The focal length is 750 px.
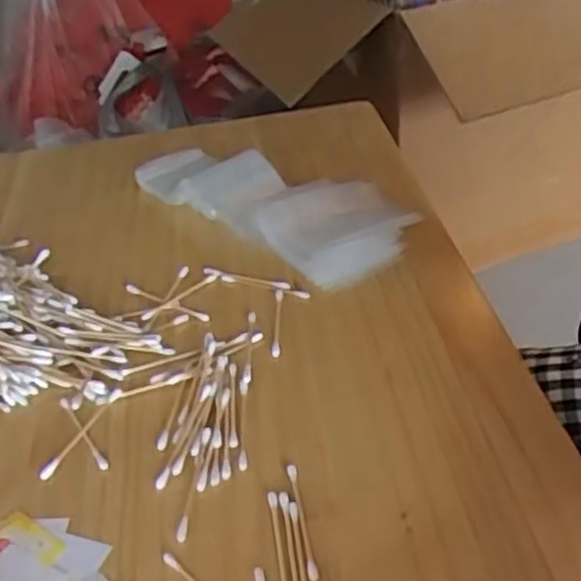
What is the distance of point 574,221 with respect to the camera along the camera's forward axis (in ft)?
5.42

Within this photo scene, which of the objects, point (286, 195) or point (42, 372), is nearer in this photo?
point (42, 372)

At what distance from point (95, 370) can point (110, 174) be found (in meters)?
0.33

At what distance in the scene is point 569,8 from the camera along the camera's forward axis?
1214 mm

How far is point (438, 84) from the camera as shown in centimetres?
117.9

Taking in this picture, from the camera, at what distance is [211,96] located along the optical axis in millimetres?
1873

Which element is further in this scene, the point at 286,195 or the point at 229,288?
the point at 286,195

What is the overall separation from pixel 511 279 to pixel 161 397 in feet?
4.38

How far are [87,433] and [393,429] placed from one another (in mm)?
176

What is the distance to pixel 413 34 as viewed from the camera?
4.014ft

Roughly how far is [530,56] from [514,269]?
572 mm

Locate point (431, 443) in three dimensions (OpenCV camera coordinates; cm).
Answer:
(7.8, 8.4, 40.2)

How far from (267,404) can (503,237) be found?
46.84 inches

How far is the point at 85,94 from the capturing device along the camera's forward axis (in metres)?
2.01

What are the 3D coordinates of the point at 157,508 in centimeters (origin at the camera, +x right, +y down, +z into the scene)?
(-6.9, 11.3, 38.3)

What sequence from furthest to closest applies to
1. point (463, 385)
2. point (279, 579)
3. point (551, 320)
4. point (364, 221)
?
point (551, 320), point (364, 221), point (463, 385), point (279, 579)

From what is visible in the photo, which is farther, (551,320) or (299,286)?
(551,320)

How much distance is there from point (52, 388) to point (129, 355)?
0.169 ft

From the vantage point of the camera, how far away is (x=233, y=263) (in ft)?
1.92

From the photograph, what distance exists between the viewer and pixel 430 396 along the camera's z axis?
0.43 meters

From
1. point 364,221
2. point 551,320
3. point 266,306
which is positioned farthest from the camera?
point 551,320

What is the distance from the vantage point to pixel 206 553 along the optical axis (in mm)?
353

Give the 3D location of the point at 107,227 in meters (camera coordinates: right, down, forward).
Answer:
(-0.161, -0.054, 0.680)
